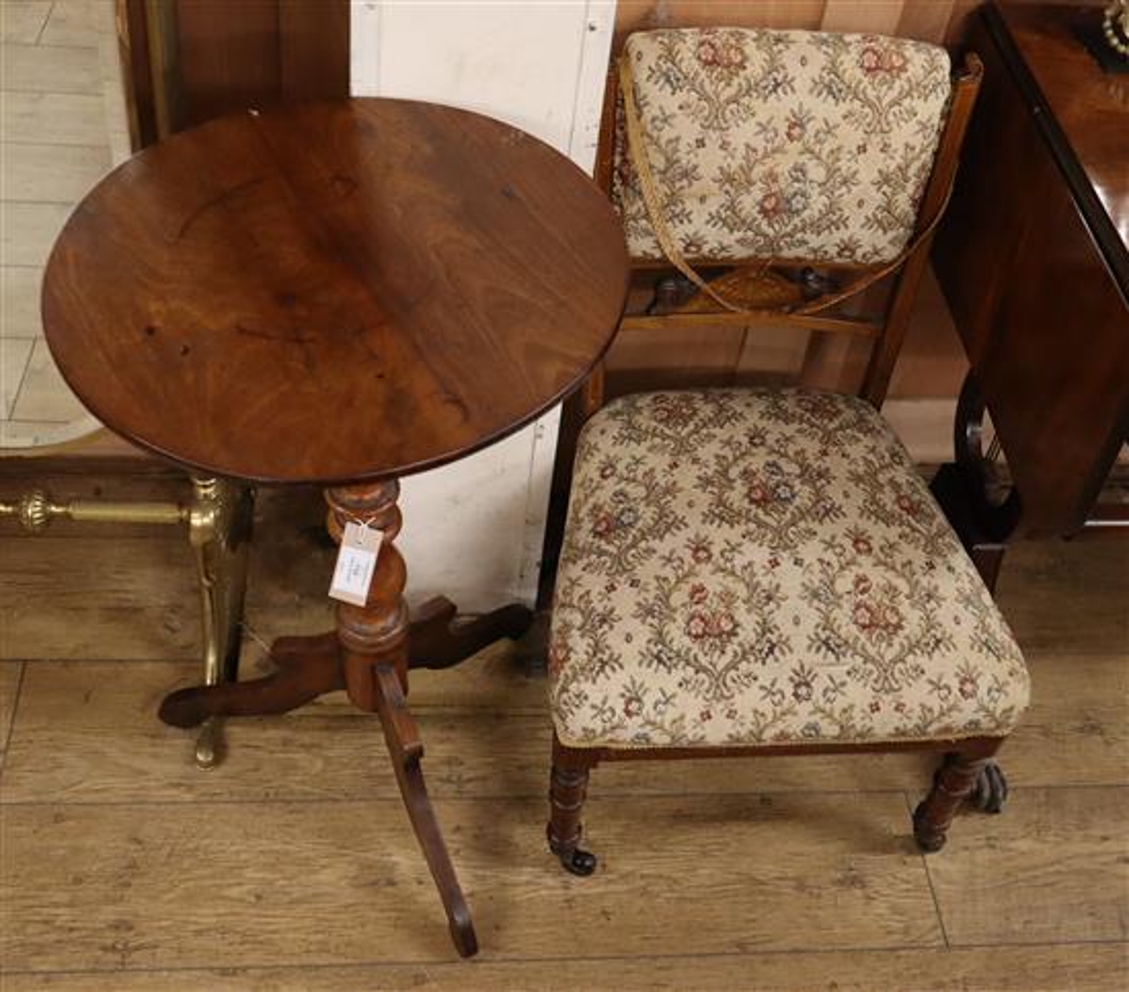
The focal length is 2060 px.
- How do the white price tag and the point at (508, 467) compare, which is closer to the camera?
- The white price tag
- How much is the distance from the white price tag near (356, 563) to the mahogany tilt-top table near (339, 352), in meters?
- ~0.27 m
- What's the camera depth reading for the point at (202, 189), in meters?
- ~2.13 m
- Of the two, the chair backrest and the mahogany tilt-top table, which one is farther back?
- The chair backrest
- Any idea how far the chair backrest near (787, 169) is from the chair seat cushion near (768, 584), in meters?
- ~0.47 m
